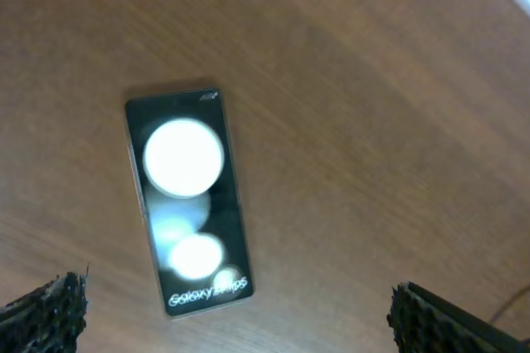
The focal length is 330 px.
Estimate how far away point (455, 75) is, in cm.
29.8
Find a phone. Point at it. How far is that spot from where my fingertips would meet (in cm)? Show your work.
Where the fingertips would meet: at (241, 298), depth ≈ 9.5 cm
Phone: at (180, 145), depth ≈ 24.0 cm
Forward = object depth - fingertip depth = 24.0 - 9.5 = 14.5 cm
Right of the fingertips ≈ -4.6 cm
Down from the fingertips ≈ -6.0 cm
Straight-line distance = √(forward² + right² + down²) = √(14.5² + (-4.6)² + (-6.0)²) = 16.4 cm
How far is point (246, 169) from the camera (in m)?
0.259
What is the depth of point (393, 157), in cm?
28.9
